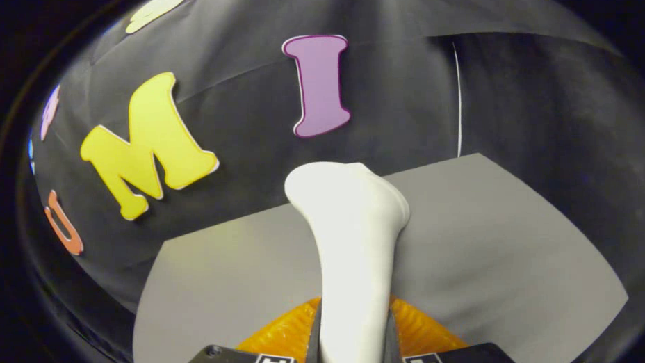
Prompt: Find the distance between point [189, 307] and the smooth grey sheet at [502, 263].
(A) 15.5 cm (B) 30.5 cm
Response: B

Prompt: Which lies at a shorter distance from the camera: the smooth grey sheet at [502, 263] or point [208, 326]?
(A) point [208, 326] (B) the smooth grey sheet at [502, 263]
Response: B

Prompt: how far is it point [537, 207] to point [242, 263]
(A) 32.9 cm (B) 23.1 cm (C) 16.2 cm (D) 46.8 cm
Response: A

Prompt: How far back from the lens is point [319, 49]?
(A) 20.7 cm (B) 41.9 cm (C) 29.4 cm
Response: B

Prompt: Where along the depth axis is point [185, 245], counting from the camera?
(A) 18.1 cm (B) 28.0 cm
Response: B

Prompt: What depth does the camera see point [244, 218] at?
(A) 30.4 cm (B) 17.0 cm
Response: A

Prompt: How far apart, point to point, are point [208, 326] and point [319, 49]?
(A) 14.8 cm (B) 57.1 cm (C) 29.1 cm (D) 112.1 cm
Response: B

